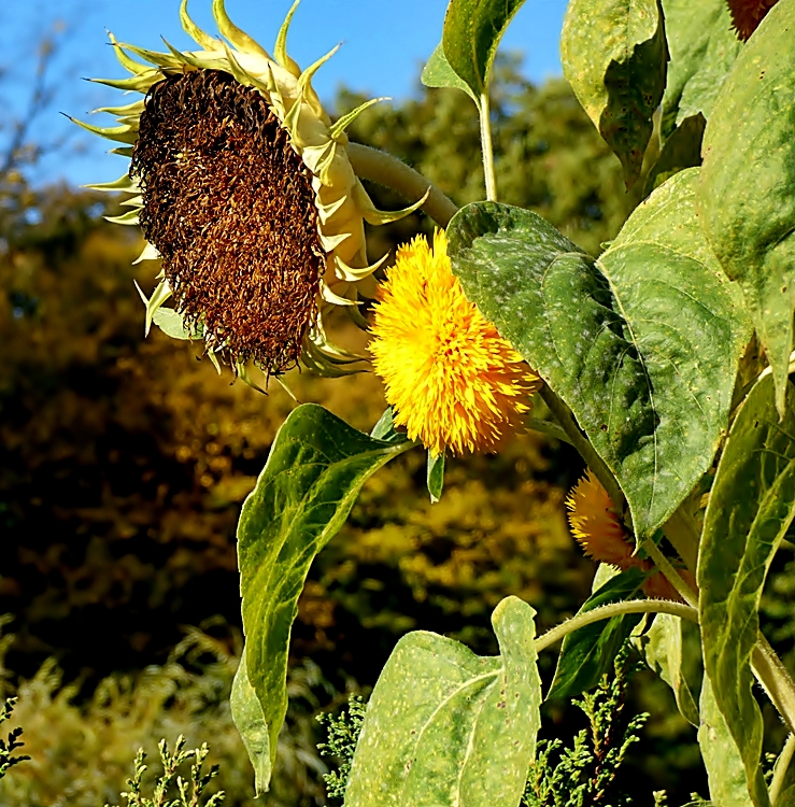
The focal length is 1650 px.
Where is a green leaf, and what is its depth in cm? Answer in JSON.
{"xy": [296, 536], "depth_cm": 74.9}
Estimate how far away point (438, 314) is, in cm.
70.4
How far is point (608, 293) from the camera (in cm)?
64.7
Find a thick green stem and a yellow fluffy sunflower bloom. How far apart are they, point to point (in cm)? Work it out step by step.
Thick green stem: at (615, 612), depth ≈ 74.8 cm
Yellow fluffy sunflower bloom: at (445, 357), depth ≈ 70.0 cm
Gap across the image ≈ 13.8 cm
Depth gap = 74.8 - 70.0 = 4.8 cm
Straight-line distance = √(gap across the image² + depth gap²) = √(13.8² + 4.8²) = 14.6 cm
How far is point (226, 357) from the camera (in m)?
0.79
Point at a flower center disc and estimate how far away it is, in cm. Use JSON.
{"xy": [229, 216], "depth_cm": 74.0}
